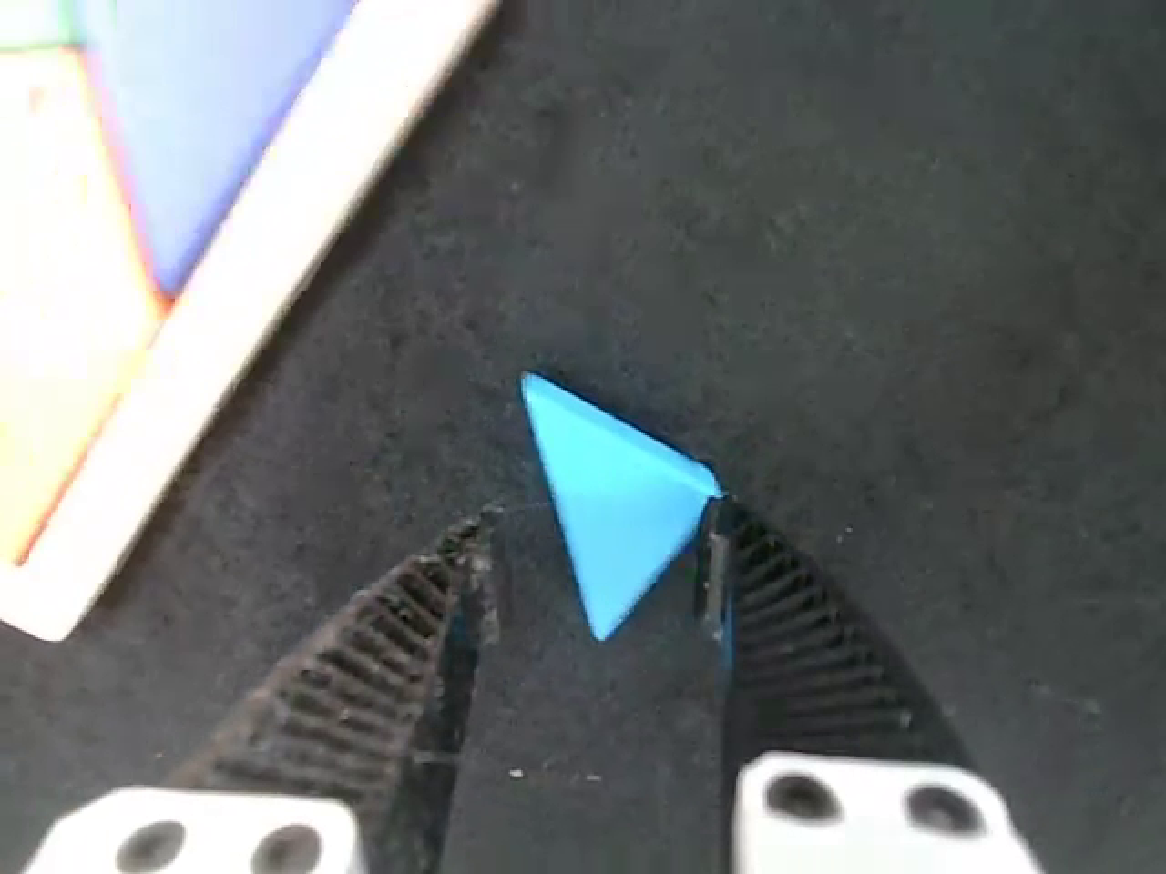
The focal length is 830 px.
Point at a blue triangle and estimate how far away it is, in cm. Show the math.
Location: (629, 496)
Edge pixels: (555, 509), (704, 466)
Size in the image = sqrt((704 - 555)^2 + (509 - 466)^2) = 155 px
Actual size: about 2.5 cm
Depth = focal length * actual size / size in the image = 830 * 2.5 / 155 = 13.4 cm
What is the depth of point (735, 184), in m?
0.124
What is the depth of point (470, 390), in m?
0.133
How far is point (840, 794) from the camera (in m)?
0.077
